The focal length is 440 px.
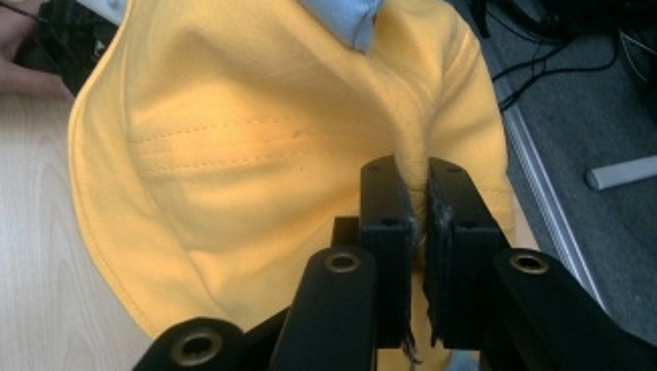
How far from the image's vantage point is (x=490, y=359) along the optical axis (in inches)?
2.94

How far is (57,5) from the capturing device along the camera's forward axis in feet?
1.132

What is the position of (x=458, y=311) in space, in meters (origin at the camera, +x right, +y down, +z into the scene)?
(0.024, 0.023, 0.080)

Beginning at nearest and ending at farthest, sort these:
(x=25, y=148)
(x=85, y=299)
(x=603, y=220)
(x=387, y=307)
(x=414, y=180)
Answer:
(x=387, y=307) → (x=414, y=180) → (x=85, y=299) → (x=25, y=148) → (x=603, y=220)

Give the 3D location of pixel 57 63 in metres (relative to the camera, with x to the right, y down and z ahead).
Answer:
(-0.212, -0.096, 0.360)

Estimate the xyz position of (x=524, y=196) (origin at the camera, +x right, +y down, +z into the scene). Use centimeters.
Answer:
(59.7, 3.4, 128.3)

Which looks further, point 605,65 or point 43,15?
point 605,65

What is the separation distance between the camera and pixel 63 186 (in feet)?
1.325

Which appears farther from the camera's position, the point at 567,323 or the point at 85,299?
the point at 85,299

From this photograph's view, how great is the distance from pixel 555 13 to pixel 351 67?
167.9cm

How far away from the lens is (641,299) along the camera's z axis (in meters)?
1.260

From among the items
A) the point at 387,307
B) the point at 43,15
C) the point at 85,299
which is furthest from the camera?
the point at 85,299

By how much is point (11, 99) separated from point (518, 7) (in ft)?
5.144

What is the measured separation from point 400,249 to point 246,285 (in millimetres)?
86

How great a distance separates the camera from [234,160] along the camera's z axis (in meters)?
0.138

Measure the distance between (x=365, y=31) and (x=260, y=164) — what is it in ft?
0.189

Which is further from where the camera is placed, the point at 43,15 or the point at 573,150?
the point at 573,150

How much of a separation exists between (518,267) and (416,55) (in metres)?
0.070

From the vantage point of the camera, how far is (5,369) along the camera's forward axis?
352 millimetres

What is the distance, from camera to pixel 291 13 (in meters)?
0.103

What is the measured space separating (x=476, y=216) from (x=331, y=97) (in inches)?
2.13

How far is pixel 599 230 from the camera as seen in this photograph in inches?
51.47

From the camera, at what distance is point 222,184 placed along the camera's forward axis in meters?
0.141
